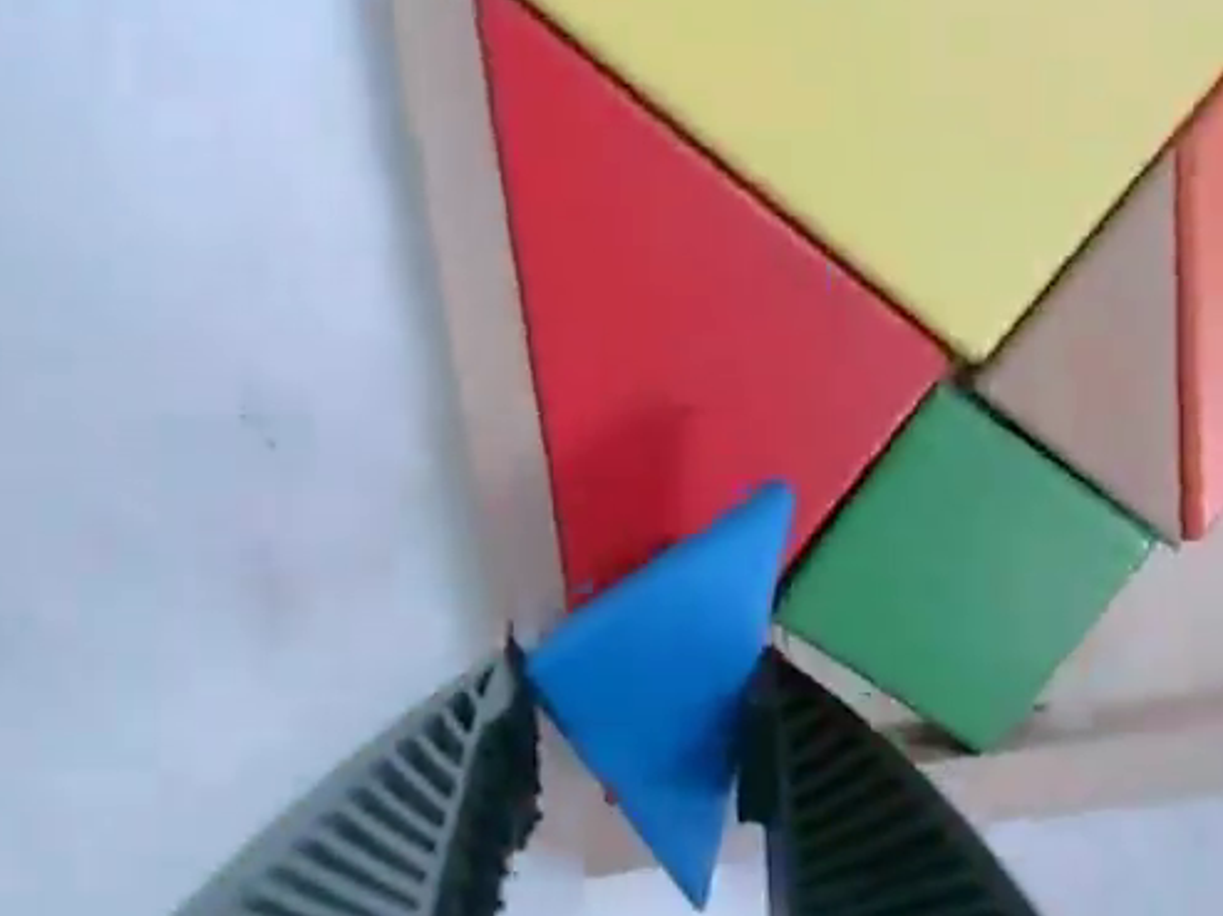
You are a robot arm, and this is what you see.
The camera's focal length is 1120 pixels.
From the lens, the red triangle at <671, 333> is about 0.131 m away.
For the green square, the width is 0.035 m.
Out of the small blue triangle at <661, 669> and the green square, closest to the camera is the small blue triangle.
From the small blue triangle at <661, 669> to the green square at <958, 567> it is 0.045 m.
